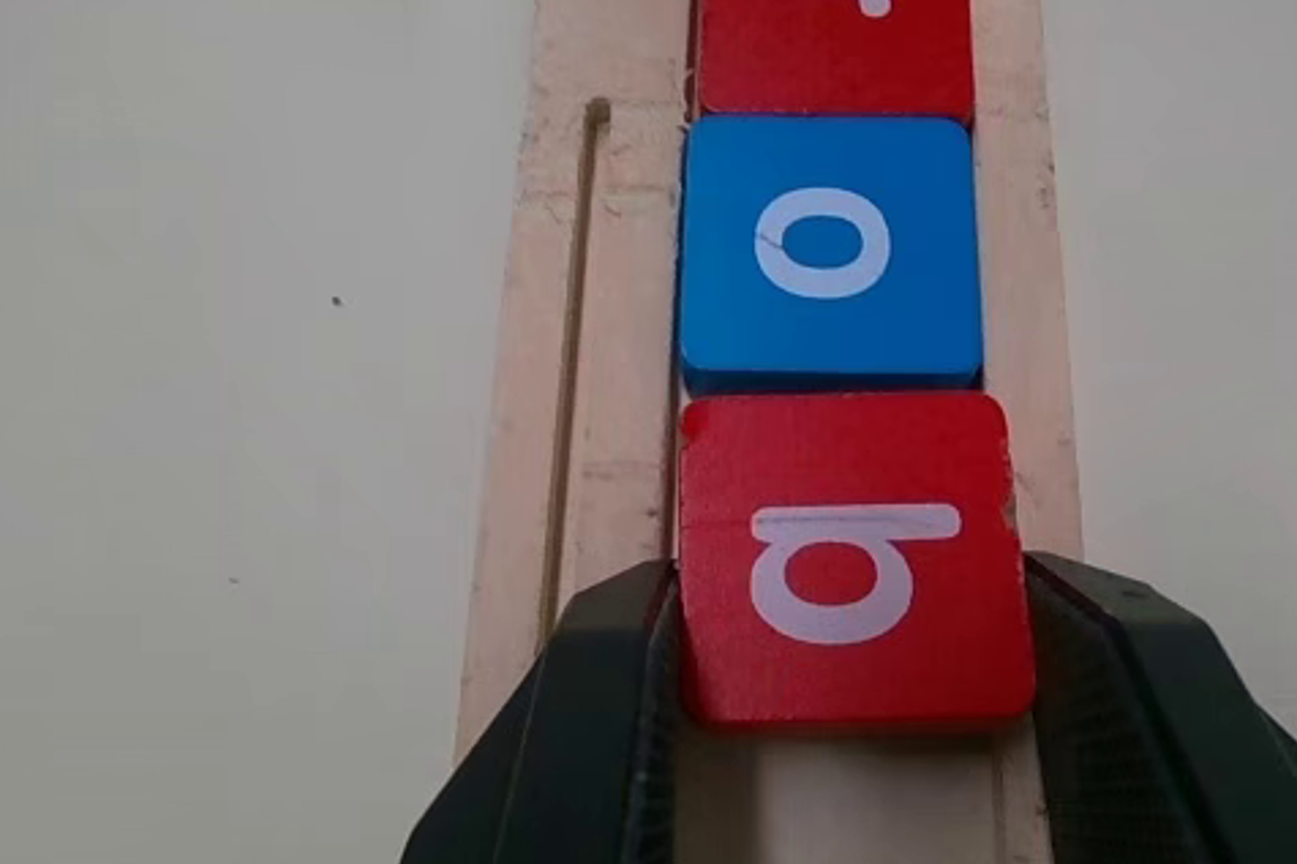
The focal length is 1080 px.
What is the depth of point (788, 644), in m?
0.091
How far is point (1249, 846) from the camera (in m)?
0.062
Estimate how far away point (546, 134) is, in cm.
12.4
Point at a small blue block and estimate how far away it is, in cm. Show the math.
Pixel: (826, 246)
Opposite edges: (682, 256), (976, 256)
Span in pixels = 976 - 682 = 294 px
True span ≈ 3.0 cm
Distance = focal length × true span / span in pixels = 1080 × 3.0 / 294 = 11.0 cm
